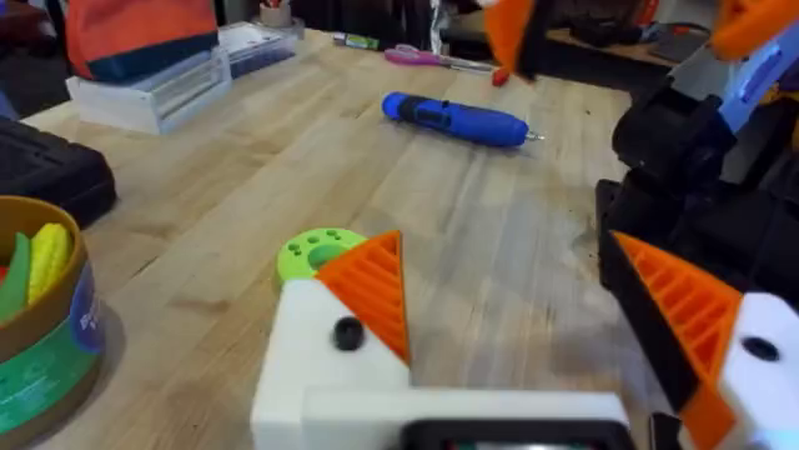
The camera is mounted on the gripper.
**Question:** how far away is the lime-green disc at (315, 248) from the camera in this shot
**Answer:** 0.396 m

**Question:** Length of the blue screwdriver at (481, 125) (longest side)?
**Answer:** 0.240 m

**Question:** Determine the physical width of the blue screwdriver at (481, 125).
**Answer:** 0.045 m

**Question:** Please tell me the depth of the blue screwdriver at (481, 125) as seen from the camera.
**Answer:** 0.608 m

